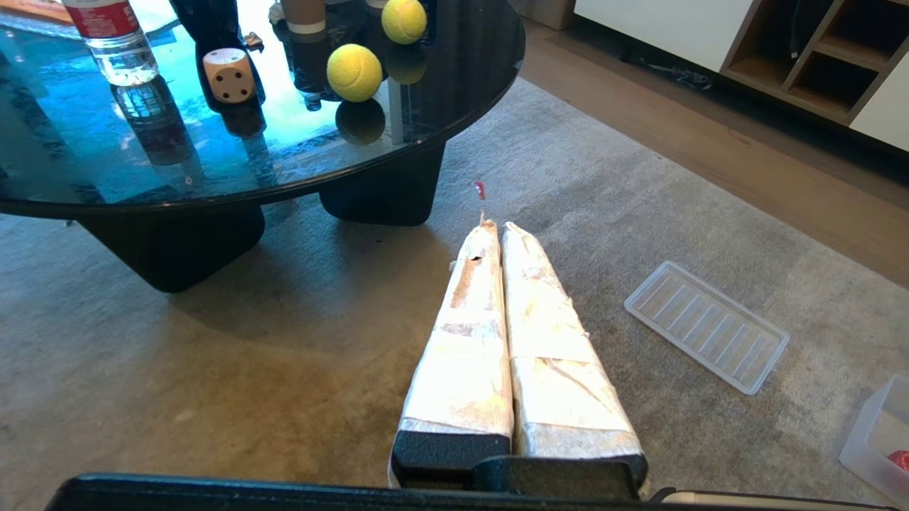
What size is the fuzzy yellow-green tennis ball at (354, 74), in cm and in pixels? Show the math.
Actual size ~ 6.6 cm
Opposite edges: (354, 44), (354, 101)
Size in the image = 101 - 44 = 57 px
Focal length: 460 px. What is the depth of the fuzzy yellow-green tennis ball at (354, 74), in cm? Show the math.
Distance from the camera = focal length * actual size / size in the image = 460 * 6.6 / 57 = 53.3 cm
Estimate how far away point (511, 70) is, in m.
0.66
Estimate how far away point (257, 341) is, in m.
0.83
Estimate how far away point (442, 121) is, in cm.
56.0
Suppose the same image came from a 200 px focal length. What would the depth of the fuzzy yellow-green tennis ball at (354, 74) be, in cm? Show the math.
Distance from the camera = focal length * actual size / size in the image = 200 * 6.6 / 57 = 23.2 cm
